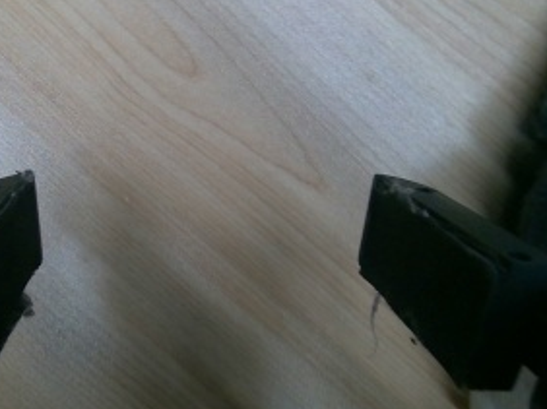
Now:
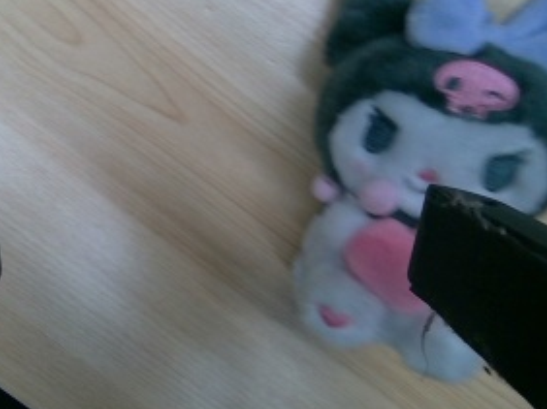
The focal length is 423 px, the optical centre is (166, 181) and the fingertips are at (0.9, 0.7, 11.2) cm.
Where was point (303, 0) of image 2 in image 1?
[501, 46]
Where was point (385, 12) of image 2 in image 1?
out of view
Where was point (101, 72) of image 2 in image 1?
[221, 115]
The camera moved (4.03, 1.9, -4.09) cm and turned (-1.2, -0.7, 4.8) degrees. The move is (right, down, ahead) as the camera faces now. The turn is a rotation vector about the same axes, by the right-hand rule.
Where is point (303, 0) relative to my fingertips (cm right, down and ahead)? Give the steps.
Same point in image 1: (501, 46)
Lens distortion: small
With the camera's turn undone = (501, 46) rotated by (1.2, 0.7, -4.8) degrees = (499, 6)
Shift in x = 499 - 303 = 196 px
Pixels from centre = 499 - 166 = 333 px
Depth = (focal length * move right - pixels from centre * move ahead) / shift = (423 * 4.03 - 333 * (-4.09)) / 196 = (1704.69 - (-1361.97)) / 196 = 3066.66 / 196 = 15.6 cm
Right of the camera = (x - centre x) * depth / focal length = (303 - 166) * 15.6 / 423 = 5.1 cm
Down from the camera = (y - centre y) * depth / focal length = (0 - 181) * 15.6 / 423 = -6.7 cm
From the fingertips = (right, down, depth) - fingertips = (5.1, -6.7, 15.6) - (0.9, 0.7, 11.2) = (4.2, -7.4, 4.4) cm
Would closing now pinch that exact spot? no
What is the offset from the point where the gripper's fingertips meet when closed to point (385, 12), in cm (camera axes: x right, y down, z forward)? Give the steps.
Same point in image 1: out of view, so can't triangulate
Depth by eye ~ 13.3 cm
Right of the camera = (x - centre x) * depth / focal length = (385 - 166) * 13.3 / 423 = 6.9 cm
Down from the camera = (y - centre y) * depth / focal length = (12 - 181) * 13.3 / 423 = -5.3 cm
From the fingertips = (right, down, depth) - fingertips = (6.9, -5.3, 13.3) - (0.9, 0.7, 11.2) = (6.0, -6.0, 2.1) cm
Would closing now pinch that exact spot? no
